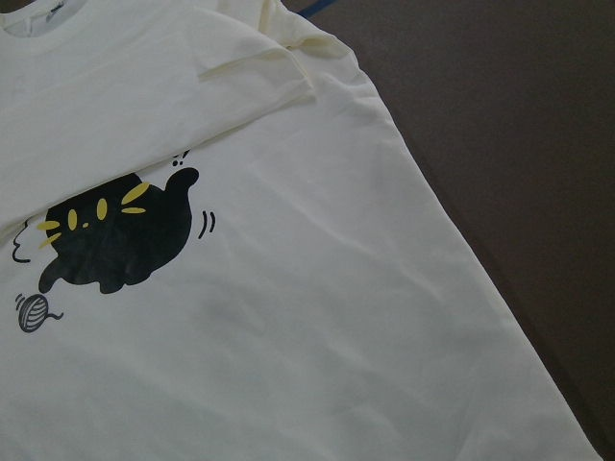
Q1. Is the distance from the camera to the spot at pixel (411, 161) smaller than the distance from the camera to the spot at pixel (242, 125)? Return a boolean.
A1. True

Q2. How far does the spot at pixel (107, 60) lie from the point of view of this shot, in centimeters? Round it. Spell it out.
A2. Forty-three centimetres.

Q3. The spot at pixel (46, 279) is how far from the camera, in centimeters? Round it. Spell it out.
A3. Thirty-seven centimetres.

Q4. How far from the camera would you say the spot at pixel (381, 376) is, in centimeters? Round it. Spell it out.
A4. Twenty-six centimetres.

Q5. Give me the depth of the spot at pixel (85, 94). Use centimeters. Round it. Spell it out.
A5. Forty-two centimetres.

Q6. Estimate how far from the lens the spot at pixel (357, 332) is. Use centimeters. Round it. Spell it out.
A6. Twenty-seven centimetres.

